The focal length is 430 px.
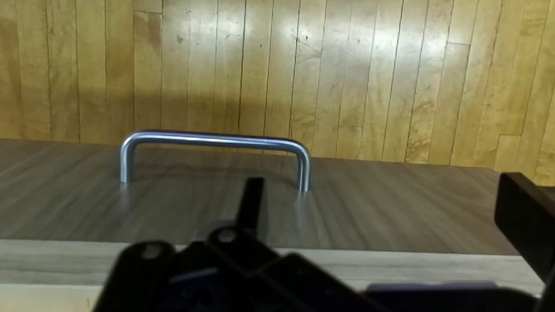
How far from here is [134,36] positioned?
36.47 inches

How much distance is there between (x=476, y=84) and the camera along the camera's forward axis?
3.259 ft

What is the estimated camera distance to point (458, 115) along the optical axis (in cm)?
101.1

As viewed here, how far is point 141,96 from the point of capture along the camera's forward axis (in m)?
0.960

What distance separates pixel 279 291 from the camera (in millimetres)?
87

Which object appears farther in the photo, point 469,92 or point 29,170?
point 469,92

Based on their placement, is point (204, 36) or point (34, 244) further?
point (204, 36)

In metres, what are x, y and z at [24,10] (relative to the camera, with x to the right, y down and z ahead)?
(-0.519, -0.301, 0.903)

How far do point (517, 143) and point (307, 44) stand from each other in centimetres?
58.3

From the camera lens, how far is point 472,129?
1022 mm

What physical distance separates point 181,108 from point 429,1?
60.7 cm

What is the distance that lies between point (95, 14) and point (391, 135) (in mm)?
707

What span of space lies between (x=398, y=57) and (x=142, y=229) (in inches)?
34.81

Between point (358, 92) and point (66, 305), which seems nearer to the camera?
point (66, 305)

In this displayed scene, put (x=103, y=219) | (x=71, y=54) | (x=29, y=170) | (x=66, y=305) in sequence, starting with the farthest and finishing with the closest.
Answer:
(x=71, y=54) > (x=66, y=305) > (x=29, y=170) > (x=103, y=219)

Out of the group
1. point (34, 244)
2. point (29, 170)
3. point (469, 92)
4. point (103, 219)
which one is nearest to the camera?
point (34, 244)

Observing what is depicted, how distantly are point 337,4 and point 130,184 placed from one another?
79.8 centimetres

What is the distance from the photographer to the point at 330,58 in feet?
3.148

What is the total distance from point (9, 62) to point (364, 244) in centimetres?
98.0

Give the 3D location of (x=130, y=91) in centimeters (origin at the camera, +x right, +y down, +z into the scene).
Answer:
(-32.1, -14.2, 95.6)

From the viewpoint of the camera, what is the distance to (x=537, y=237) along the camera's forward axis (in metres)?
0.130

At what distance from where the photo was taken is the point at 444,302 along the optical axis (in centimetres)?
8.8

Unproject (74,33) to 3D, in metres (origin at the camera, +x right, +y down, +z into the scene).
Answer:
(-0.426, -0.260, 0.919)
